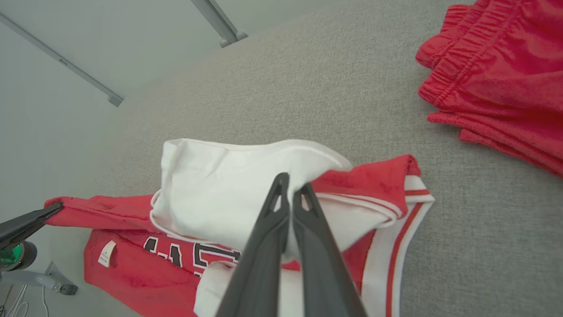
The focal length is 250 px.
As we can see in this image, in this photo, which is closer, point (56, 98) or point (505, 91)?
point (505, 91)

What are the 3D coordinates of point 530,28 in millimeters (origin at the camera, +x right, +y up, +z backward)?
(139, 73, -130)

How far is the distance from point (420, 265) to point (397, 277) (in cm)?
1.5

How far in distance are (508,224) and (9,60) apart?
1.718 m

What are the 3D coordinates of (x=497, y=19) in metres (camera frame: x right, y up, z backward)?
(0.127, 0.082, -0.139)

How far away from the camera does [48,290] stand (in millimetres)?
1057

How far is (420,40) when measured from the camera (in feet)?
0.656

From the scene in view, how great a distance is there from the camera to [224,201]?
0.127 m

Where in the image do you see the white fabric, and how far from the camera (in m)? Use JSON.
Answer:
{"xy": [227, 185], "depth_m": 0.131}

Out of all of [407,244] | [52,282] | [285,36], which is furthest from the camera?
[52,282]

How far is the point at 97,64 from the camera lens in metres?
1.168

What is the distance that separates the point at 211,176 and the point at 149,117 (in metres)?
0.402

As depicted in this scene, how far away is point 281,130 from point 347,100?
0.218 feet

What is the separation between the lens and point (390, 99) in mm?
192

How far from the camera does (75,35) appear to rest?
3.342 feet

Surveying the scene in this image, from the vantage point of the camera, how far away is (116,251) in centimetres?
30.3

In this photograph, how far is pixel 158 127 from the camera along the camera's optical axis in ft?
1.357

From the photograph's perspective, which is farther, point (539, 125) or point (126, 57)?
point (126, 57)
